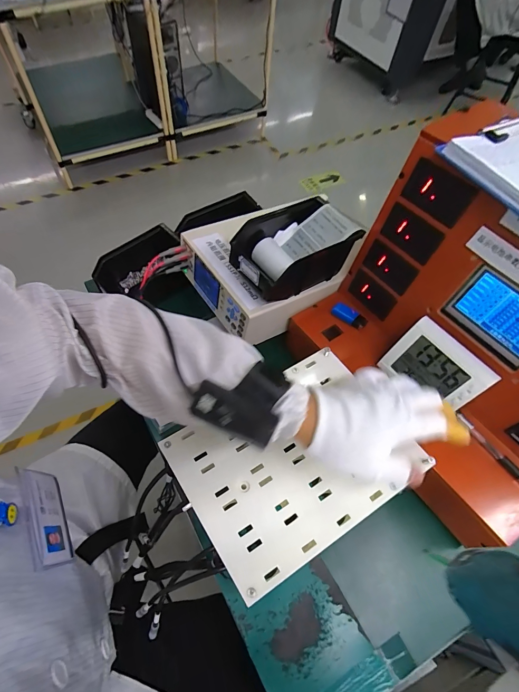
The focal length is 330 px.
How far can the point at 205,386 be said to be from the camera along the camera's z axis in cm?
26.0

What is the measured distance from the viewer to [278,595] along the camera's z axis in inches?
15.32

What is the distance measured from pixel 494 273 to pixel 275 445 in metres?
0.31

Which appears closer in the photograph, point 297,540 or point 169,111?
point 297,540

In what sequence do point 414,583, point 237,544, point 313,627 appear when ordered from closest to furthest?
point 237,544, point 313,627, point 414,583

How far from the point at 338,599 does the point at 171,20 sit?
2634 mm

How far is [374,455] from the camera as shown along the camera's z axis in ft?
0.91

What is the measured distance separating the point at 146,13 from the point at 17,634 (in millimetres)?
2500

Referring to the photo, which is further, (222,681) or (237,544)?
(222,681)

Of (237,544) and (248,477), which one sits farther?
(248,477)

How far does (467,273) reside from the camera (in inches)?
16.94

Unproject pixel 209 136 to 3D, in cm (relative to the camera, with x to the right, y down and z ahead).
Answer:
(-36.2, -136.6, 240.7)

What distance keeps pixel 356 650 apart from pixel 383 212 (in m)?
0.56

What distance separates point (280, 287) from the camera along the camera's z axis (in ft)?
1.60

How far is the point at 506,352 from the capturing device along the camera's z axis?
1.393ft

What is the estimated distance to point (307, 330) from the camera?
580 mm

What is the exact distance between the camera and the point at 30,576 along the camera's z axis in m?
0.24

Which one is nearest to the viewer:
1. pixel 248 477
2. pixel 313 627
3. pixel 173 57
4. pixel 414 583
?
pixel 248 477

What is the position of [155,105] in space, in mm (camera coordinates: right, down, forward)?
(-668, -1460, 2229)

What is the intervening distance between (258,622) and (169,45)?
270.0cm

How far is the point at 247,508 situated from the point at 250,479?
0.03 metres

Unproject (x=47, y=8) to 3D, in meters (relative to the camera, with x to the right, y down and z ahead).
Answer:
(-0.918, -1.408, 1.533)

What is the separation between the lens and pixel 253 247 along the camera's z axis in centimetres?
52.8
